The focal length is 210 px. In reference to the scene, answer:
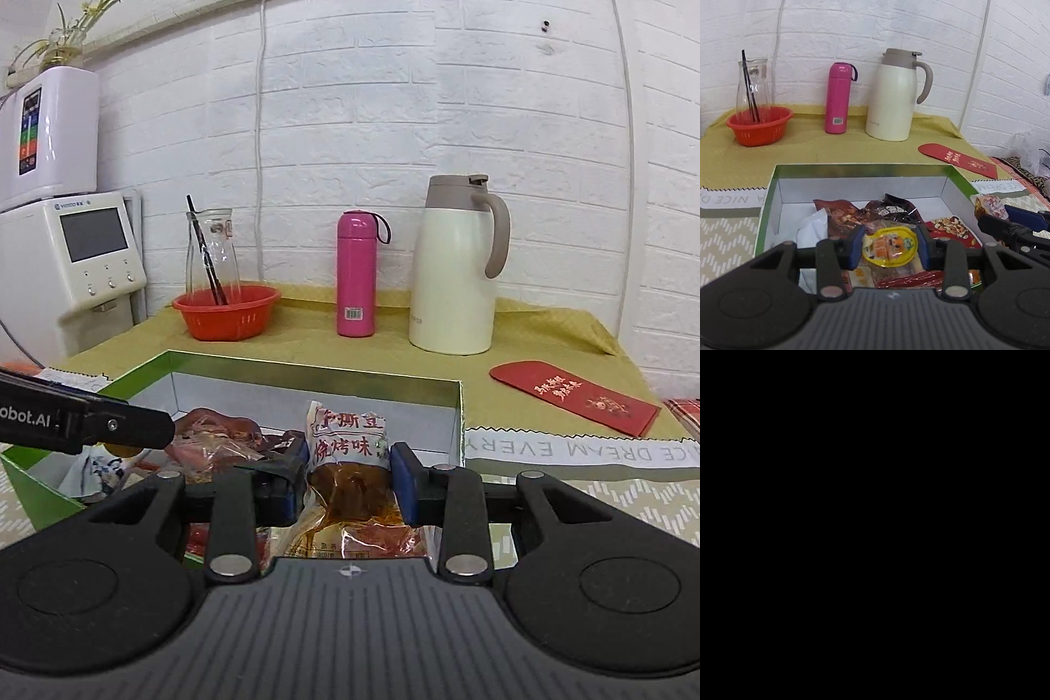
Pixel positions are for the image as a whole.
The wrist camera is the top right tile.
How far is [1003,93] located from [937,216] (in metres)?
0.717

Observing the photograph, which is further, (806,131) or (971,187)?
(806,131)

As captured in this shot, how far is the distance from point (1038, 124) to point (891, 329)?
1.226m

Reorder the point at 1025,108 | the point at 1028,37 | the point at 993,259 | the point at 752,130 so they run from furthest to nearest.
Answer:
the point at 1025,108 > the point at 1028,37 > the point at 752,130 > the point at 993,259

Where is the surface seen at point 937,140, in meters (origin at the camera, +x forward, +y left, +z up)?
(0.656, -0.200, 0.112)

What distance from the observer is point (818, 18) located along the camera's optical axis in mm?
467

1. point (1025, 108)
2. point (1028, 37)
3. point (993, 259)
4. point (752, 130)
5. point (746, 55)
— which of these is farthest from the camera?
point (1025, 108)

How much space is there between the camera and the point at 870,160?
0.473 meters

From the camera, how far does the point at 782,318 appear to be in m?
0.045

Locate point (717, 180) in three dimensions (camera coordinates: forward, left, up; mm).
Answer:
(324, 301, -10)

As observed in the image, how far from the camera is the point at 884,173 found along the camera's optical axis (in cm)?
31.8

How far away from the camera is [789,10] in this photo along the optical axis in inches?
16.92

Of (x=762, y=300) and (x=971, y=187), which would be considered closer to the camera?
(x=762, y=300)

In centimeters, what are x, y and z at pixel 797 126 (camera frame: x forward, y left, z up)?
(58.1, 22.8, 14.0)

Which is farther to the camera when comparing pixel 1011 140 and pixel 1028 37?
pixel 1011 140

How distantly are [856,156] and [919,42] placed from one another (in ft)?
1.385

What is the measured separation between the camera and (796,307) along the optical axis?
0.164 ft

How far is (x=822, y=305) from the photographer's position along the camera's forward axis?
53 millimetres

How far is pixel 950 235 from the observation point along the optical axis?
0.273 meters

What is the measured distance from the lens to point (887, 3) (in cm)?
48.0

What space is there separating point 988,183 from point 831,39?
571 millimetres

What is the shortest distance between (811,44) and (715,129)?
15.07 inches

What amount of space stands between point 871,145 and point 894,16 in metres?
0.404
